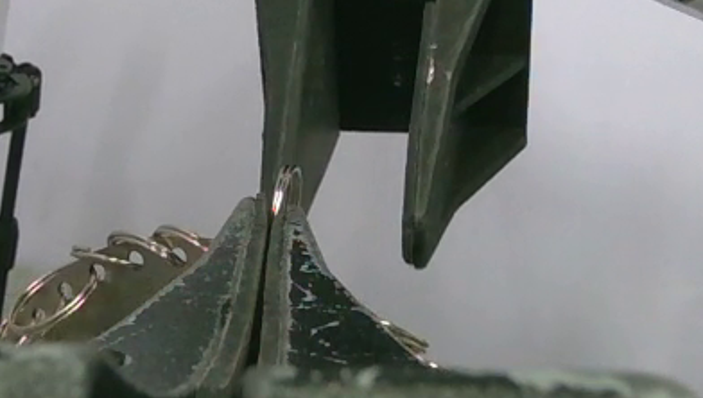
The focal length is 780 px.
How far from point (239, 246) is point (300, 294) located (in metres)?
0.022

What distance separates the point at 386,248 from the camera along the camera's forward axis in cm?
77.9

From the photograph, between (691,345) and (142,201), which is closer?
(691,345)

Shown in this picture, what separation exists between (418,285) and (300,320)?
27.62 inches

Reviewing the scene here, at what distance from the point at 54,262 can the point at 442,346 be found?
1.445 feet

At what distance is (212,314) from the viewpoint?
0.091m

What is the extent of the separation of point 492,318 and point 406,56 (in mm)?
586

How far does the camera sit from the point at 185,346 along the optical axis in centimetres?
8.1

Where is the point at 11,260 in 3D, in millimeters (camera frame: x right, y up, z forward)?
(-279, -50, 624)

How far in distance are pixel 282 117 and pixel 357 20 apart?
6.1cm

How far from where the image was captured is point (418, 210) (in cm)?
16.2

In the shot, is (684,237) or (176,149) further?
(176,149)

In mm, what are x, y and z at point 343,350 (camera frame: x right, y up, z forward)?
(-1, -15, 81)

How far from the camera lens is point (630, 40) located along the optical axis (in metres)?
0.679

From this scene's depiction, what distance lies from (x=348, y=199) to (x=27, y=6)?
40.1cm

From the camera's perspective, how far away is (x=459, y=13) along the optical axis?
177mm

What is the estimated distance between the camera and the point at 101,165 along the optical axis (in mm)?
827

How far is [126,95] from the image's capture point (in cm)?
79.7

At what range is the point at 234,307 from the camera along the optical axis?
0.094 metres

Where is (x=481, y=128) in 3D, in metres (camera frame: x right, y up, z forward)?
(0.034, 0.019, 0.208)
